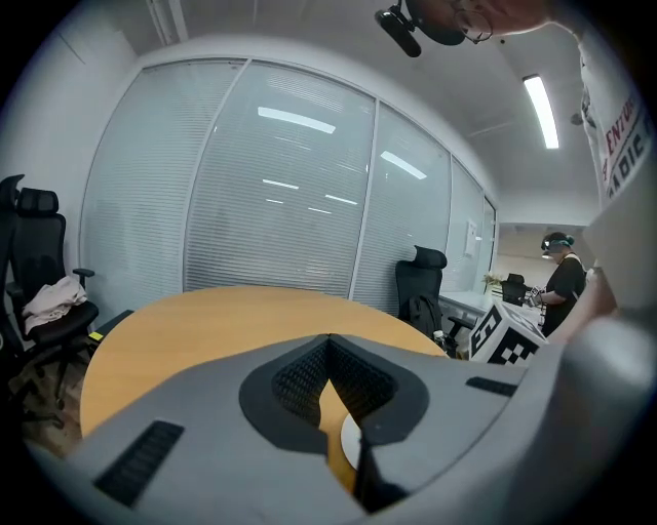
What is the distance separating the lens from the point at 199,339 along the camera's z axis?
0.30m

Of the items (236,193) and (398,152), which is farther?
(398,152)

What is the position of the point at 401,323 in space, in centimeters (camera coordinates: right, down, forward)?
(31.5, 27.1, 59.2)

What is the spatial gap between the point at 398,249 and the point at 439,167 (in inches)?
41.42

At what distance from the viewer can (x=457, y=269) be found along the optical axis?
1.52m

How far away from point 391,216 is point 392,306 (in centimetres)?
71.9

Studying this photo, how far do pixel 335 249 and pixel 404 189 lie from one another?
774mm

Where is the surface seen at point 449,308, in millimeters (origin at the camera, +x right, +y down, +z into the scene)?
(1188, 475, 1250)

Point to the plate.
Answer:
[351,443]

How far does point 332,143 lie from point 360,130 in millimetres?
279

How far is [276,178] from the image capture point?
0.80m

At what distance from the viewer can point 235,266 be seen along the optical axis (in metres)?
0.79

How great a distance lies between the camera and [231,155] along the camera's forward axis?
0.70 meters

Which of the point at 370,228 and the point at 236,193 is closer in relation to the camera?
the point at 236,193

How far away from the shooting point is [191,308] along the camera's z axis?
43.1 cm

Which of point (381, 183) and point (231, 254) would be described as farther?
point (381, 183)

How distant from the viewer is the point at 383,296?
3.779 feet

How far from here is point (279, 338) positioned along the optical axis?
1.302ft
